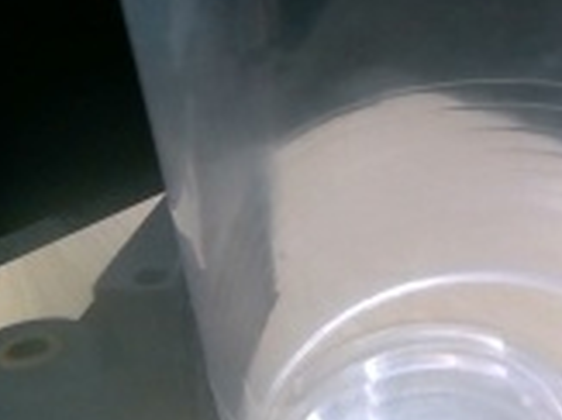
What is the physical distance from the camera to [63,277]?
0.470 m

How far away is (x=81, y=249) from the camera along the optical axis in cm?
49.0

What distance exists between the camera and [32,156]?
0.832m

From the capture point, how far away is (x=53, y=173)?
847 mm

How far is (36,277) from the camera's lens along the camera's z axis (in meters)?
0.475
